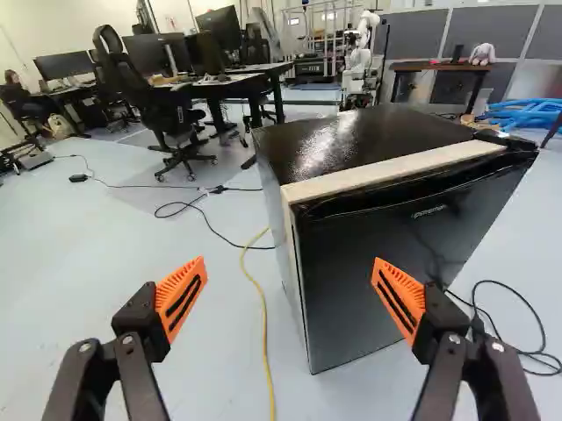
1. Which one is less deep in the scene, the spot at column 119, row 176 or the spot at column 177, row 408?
the spot at column 177, row 408
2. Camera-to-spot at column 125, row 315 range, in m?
0.11 m
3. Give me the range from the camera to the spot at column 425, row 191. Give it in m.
0.33 m
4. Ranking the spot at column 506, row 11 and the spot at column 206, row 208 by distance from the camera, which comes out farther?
the spot at column 506, row 11
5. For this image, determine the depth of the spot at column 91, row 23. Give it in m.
3.85 m
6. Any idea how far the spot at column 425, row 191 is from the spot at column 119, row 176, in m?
2.94 m
